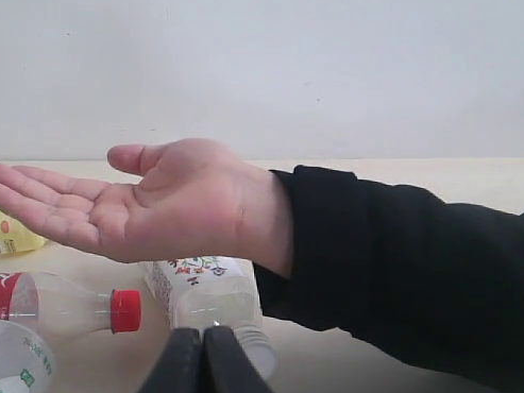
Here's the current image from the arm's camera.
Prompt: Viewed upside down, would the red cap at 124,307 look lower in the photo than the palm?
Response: no

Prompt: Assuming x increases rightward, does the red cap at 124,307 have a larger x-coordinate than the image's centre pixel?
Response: no

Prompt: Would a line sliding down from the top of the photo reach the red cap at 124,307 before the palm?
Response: no

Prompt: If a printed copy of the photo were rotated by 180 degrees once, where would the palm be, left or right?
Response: right

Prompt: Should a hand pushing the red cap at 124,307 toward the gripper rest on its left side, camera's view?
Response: yes

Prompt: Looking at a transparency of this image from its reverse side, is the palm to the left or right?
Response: right

